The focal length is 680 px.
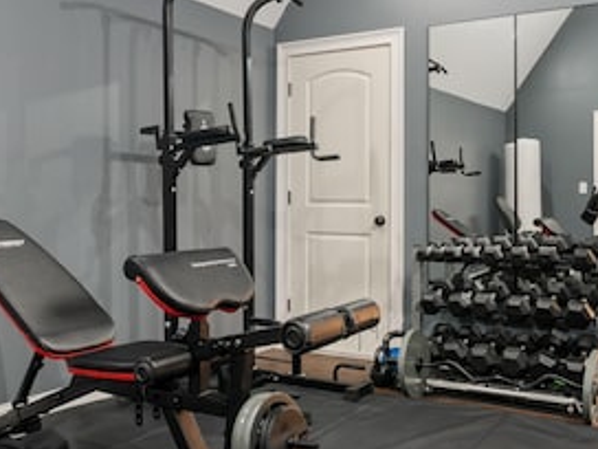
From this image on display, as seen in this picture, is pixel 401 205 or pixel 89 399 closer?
pixel 89 399

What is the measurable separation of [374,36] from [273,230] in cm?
151

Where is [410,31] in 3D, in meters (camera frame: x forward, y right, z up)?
(4.37, 0.73, 1.26)

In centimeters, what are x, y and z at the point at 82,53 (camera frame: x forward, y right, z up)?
(357, -111, 88)

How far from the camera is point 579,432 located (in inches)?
112

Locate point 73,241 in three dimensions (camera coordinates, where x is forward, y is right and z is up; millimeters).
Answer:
(3558, -1142, -81)

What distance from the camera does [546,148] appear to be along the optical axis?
153 inches

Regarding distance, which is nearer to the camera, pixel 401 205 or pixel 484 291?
pixel 484 291

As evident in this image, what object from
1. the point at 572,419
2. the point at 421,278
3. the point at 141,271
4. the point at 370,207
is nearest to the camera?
the point at 141,271

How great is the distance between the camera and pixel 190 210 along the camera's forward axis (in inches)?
167

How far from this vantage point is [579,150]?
3.79 meters

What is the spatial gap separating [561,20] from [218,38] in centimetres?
214

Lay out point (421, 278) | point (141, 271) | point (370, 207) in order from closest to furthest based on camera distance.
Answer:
point (141, 271)
point (421, 278)
point (370, 207)

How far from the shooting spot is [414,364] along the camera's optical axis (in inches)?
142

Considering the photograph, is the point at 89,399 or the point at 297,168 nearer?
the point at 89,399

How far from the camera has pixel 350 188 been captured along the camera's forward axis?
459 cm

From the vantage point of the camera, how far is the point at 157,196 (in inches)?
157

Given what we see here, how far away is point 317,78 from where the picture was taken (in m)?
4.75

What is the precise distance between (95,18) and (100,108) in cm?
48

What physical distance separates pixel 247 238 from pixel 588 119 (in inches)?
81.3

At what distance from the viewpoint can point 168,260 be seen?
2304 millimetres

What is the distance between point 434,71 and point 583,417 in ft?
7.35

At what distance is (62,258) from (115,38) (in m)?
1.22
